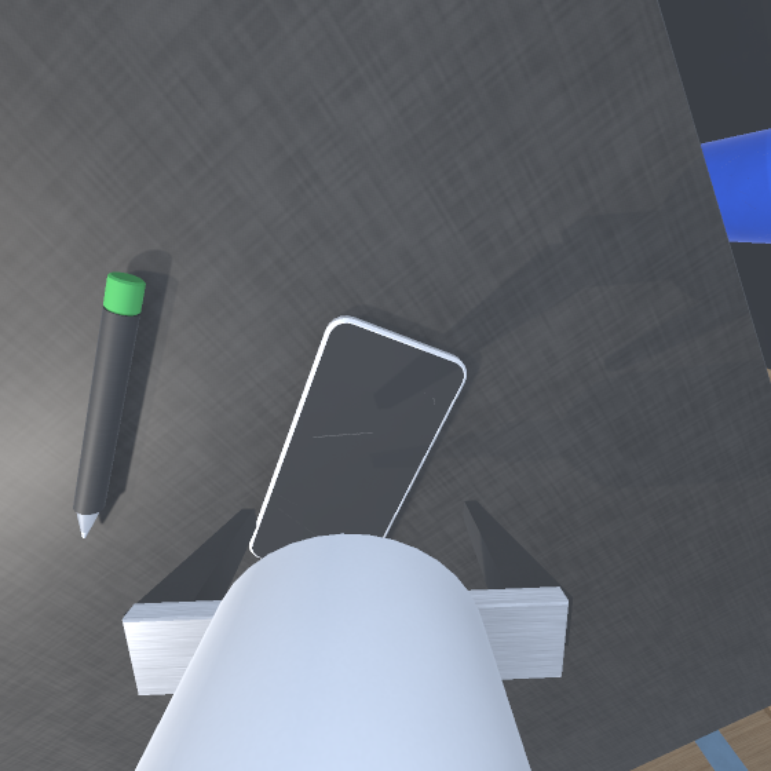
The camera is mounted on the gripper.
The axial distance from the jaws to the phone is 4.6 cm.
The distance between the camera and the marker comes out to 17.5 cm.
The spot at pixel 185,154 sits 16.2 cm from the gripper's fingertips.
